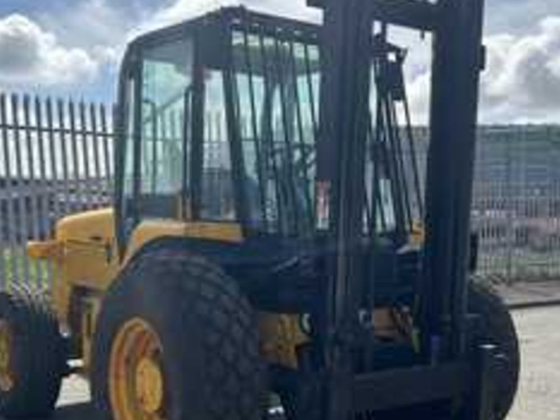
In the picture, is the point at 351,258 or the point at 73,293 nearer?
the point at 351,258

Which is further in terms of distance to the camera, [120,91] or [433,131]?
[120,91]

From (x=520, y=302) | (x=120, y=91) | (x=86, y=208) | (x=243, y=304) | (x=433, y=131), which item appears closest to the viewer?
(x=243, y=304)

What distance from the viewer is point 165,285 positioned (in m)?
3.78

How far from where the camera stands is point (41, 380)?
17.8ft

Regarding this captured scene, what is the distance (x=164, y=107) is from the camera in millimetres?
4769

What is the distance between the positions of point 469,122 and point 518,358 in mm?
1520

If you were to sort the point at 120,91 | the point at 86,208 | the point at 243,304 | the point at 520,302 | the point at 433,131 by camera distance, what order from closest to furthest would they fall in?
the point at 243,304 → the point at 433,131 → the point at 120,91 → the point at 86,208 → the point at 520,302

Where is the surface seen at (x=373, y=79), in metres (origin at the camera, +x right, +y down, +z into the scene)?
(0.53, -0.74, 4.52)

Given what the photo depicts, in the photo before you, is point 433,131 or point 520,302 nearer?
point 433,131

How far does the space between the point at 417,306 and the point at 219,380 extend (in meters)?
1.36

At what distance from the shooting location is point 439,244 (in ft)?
14.3

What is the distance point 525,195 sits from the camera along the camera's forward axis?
1596 centimetres

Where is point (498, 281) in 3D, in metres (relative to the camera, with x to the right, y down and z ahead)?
(4.24, 1.40, 15.42)

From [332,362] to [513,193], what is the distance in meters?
12.9

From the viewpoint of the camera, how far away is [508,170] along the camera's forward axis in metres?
15.7

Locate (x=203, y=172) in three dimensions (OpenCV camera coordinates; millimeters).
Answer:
(-430, -210, 4428)

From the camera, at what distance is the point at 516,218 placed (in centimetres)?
1582

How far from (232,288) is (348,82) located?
1126mm

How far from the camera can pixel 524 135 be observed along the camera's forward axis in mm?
15828

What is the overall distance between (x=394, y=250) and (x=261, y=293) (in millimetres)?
856

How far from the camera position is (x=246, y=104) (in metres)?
4.39

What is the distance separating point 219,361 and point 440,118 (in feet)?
6.10
